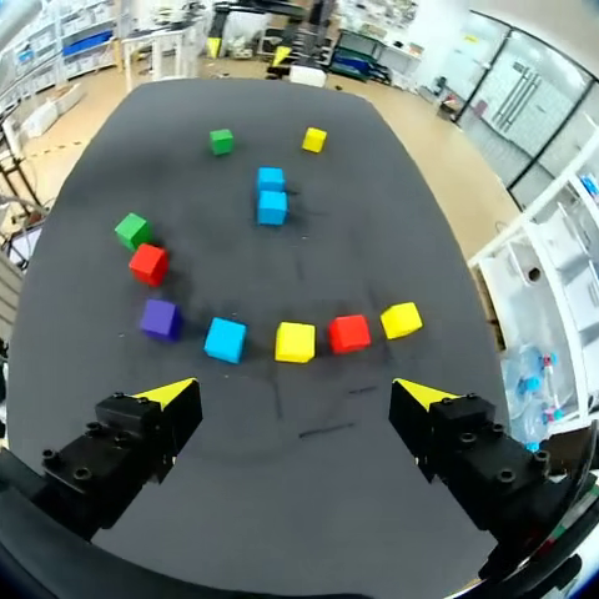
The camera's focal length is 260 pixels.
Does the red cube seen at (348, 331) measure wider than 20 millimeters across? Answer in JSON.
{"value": true}

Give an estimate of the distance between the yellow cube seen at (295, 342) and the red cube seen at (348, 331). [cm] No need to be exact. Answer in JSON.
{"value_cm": 5}

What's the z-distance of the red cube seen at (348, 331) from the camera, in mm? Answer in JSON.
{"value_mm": 251}

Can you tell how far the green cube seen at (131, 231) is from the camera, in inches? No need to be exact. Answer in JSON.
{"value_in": 9}

